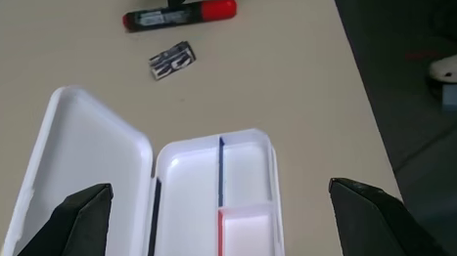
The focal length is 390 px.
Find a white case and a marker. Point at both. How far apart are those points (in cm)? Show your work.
White case: at (218, 195), depth ≈ 26.8 cm
Marker: at (212, 10), depth ≈ 37.2 cm
Offset in the image plane ≈ 17.7 cm
Depth offset = 37.2 − 26.8 = 10.4 cm
Total distance = √(offset in the image plane² + depth offset²) = √(17.7² + 10.4²) = 20.5 cm
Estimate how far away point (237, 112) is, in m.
0.31
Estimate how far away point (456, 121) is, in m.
1.07
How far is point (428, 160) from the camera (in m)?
0.41
